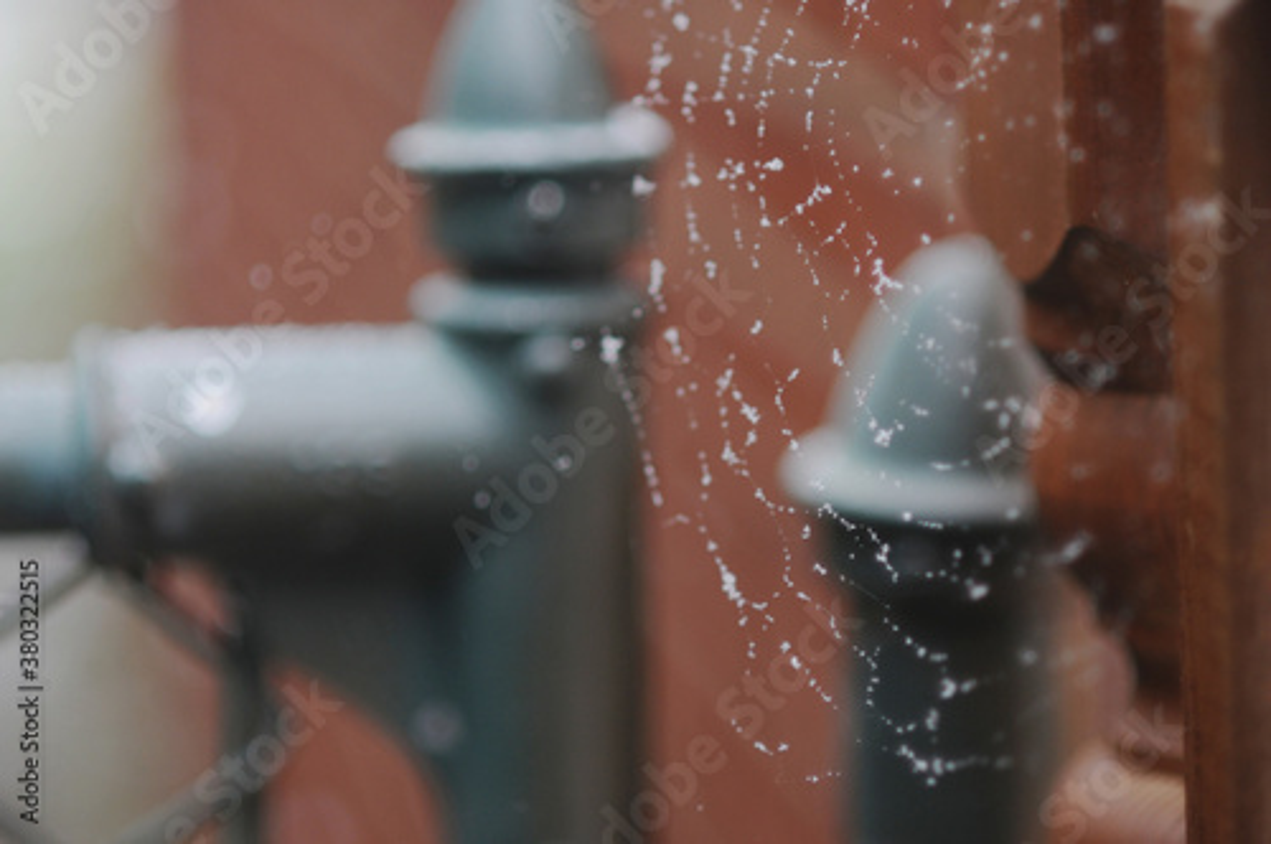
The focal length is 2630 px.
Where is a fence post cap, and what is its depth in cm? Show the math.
Location: (931, 402)
Edge pixels: (883, 522), (992, 247)
Apparent span = √((992 - 883)² + (522 - 247)²) = 296 px
Real span ≈ 7.5 cm
Depth = focal length · real span / apparent span = 2630 · 7.5 / 296 = 66.6 cm
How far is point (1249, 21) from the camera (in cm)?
47.7
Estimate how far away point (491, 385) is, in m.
0.937
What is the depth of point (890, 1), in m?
0.565
